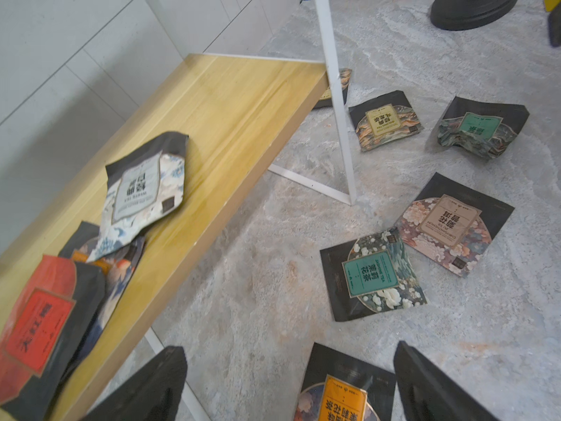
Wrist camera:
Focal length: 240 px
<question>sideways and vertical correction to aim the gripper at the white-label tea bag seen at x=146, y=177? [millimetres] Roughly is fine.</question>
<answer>left: 101 millimeters and up: 39 millimeters</answer>
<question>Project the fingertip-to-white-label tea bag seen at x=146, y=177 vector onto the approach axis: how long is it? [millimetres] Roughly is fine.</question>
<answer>99 millimeters</answer>
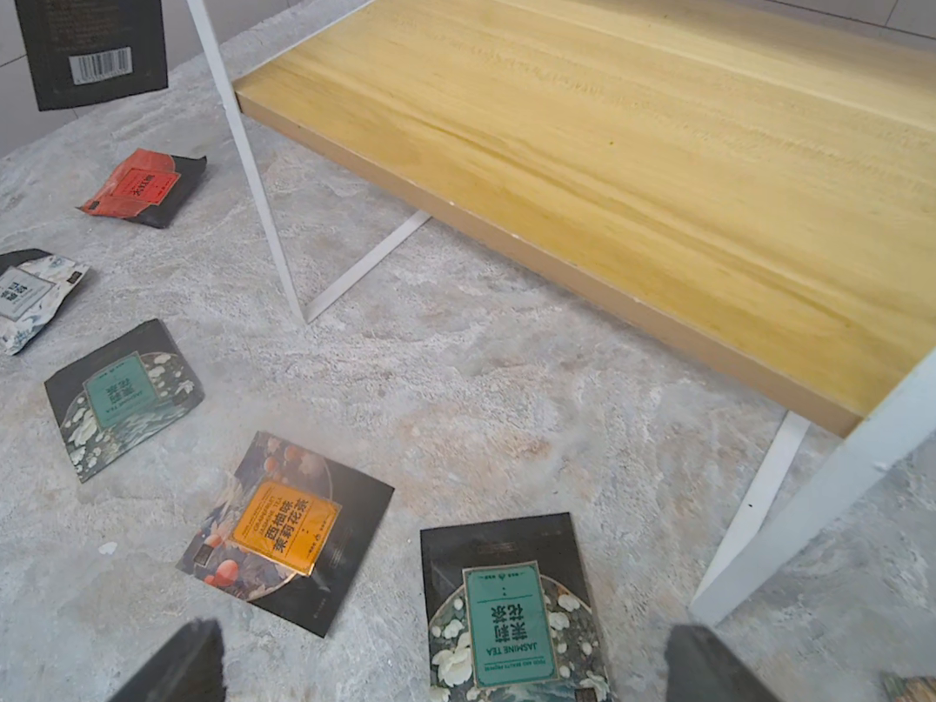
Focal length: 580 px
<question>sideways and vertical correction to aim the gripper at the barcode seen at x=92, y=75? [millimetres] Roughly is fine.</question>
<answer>left: 221 millimeters and up: 50 millimeters</answer>
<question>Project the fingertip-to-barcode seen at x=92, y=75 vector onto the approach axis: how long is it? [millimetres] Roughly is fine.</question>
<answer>326 millimeters</answer>
